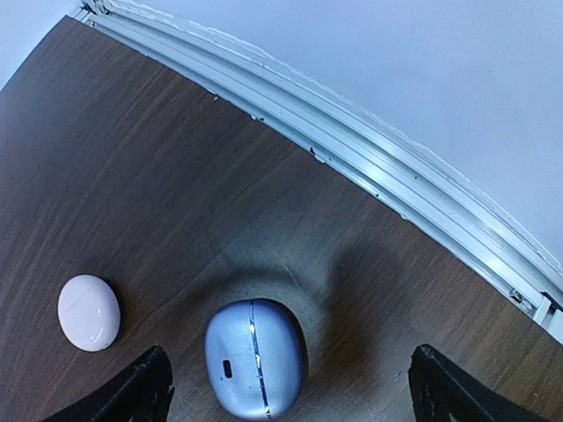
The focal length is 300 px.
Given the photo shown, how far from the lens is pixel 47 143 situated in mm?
213

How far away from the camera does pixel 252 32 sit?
8.10 inches

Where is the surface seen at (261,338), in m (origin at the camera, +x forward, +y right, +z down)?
(0.125, -0.011, 0.058)

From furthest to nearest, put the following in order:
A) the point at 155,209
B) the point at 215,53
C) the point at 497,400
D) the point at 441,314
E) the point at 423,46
the point at 215,53, the point at 155,209, the point at 441,314, the point at 423,46, the point at 497,400

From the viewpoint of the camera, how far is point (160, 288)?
6.46 inches

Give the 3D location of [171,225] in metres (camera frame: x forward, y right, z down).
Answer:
(0.174, -0.070, 0.010)

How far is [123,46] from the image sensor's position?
0.756ft

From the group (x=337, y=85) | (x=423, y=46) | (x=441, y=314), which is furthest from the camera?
(x=337, y=85)

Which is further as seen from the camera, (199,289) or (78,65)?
(78,65)

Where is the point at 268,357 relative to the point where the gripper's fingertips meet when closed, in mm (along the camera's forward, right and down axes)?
(31, -9, 12)

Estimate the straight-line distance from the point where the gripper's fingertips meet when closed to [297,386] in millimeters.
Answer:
42

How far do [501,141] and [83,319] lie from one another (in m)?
0.265

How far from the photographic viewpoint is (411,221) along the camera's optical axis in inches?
6.18

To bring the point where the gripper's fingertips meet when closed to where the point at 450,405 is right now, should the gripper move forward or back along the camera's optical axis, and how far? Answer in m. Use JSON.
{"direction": "back", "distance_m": 0.032}

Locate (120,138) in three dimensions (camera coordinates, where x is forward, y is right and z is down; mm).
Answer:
(198, -124, -53)

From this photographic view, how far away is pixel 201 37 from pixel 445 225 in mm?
255

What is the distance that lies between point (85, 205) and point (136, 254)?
0.211ft

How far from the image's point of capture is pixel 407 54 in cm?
13.2

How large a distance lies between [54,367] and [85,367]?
0.123 feet

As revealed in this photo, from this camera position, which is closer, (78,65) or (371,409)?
(371,409)

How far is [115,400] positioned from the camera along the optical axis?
5.6 centimetres

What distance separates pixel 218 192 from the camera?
175mm

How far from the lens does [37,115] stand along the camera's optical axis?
0.746ft

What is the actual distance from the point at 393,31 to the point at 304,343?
16.7cm

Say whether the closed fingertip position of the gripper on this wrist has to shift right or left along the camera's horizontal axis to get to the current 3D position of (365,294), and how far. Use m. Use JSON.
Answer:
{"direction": "right", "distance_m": 0.041}

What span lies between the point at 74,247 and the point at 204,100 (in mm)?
144

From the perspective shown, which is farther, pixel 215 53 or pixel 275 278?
pixel 215 53
